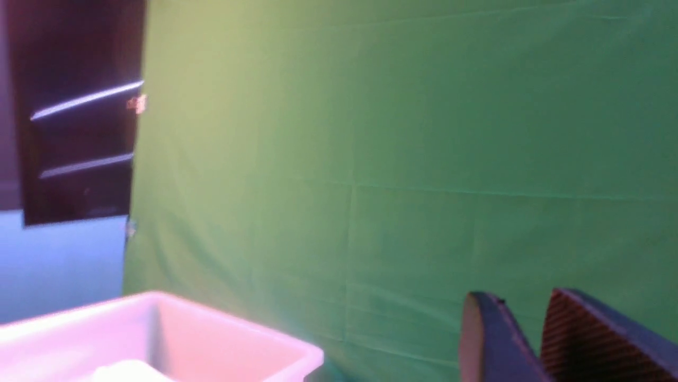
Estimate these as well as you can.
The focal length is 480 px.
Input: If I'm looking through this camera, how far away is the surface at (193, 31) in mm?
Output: 902 mm
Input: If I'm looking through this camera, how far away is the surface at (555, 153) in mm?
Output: 616 mm
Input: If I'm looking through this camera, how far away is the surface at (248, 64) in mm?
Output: 842 mm
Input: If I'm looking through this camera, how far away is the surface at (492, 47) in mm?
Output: 650 mm
